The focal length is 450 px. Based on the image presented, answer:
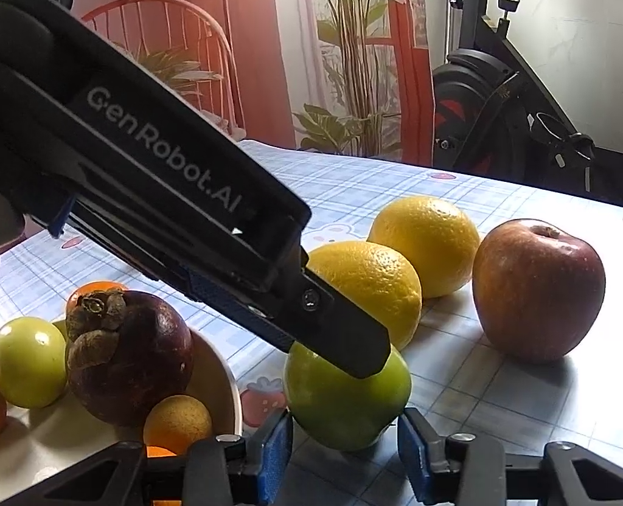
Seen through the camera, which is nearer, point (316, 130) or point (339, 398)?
point (339, 398)

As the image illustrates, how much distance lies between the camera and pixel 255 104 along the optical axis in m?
0.96

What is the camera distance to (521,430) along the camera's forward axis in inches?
6.12

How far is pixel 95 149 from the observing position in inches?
2.63

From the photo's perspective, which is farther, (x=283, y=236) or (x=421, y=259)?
(x=421, y=259)

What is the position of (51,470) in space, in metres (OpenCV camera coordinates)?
(-0.119, 0.093, 0.163)

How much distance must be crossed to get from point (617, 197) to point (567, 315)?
32.25 inches

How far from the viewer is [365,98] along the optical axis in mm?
1048

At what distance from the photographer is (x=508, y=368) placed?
18.8 centimetres

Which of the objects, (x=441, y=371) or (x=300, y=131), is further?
(x=300, y=131)

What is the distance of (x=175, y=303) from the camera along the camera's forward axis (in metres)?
0.28

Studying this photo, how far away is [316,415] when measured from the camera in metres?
0.13

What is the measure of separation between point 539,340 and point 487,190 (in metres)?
0.24

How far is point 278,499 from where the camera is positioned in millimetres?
148

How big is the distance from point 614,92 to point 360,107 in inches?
26.93

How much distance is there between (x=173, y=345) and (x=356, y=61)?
3.206ft

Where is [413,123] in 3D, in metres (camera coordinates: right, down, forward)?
(0.256, -0.336, 1.119)

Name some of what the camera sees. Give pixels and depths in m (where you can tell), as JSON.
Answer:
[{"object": "red wire-backed chair", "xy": [174, 39]}, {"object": "tall green leafy plant", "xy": [345, 13], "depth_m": 0.949}]
